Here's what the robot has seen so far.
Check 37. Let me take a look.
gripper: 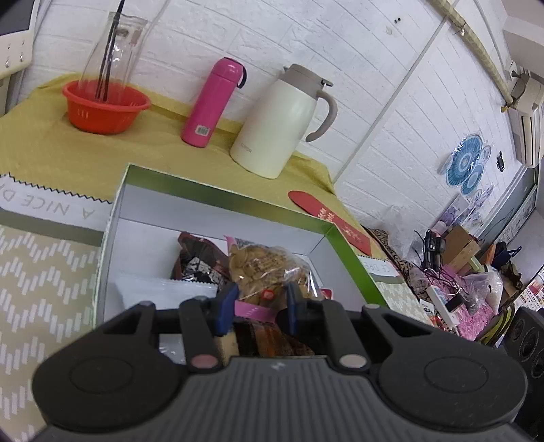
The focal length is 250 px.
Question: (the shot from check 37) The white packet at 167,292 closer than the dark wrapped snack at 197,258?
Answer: Yes

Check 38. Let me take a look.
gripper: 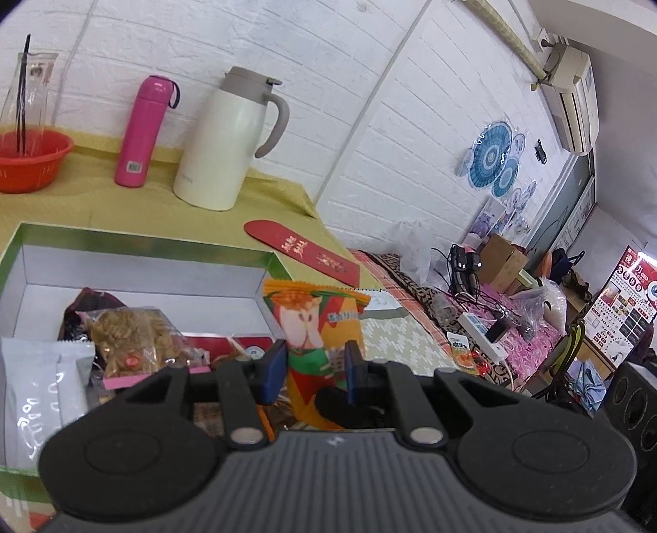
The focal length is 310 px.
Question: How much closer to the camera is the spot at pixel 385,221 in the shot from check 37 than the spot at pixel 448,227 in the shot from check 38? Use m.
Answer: 0.186 metres

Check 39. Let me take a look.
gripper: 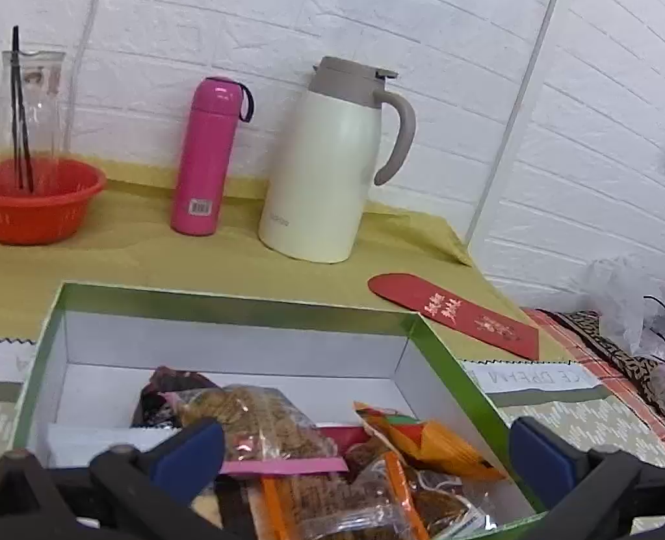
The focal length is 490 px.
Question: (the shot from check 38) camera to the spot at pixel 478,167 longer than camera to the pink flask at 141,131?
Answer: Yes

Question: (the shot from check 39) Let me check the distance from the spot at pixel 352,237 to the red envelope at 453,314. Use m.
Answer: 0.171 metres

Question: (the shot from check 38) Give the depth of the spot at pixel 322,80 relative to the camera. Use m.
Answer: 0.582 metres

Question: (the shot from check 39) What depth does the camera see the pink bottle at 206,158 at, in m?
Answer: 0.572 metres

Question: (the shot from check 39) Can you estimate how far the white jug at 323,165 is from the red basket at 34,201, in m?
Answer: 0.338 metres

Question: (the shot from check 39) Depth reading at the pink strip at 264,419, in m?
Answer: 0.245 metres

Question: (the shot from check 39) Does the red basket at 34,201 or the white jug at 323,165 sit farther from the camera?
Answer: The white jug

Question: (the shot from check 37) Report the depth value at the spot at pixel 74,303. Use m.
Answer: 0.143 metres

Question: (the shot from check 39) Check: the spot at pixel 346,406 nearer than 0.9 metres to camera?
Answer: Yes

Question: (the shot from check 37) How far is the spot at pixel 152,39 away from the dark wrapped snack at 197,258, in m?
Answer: 0.485 metres

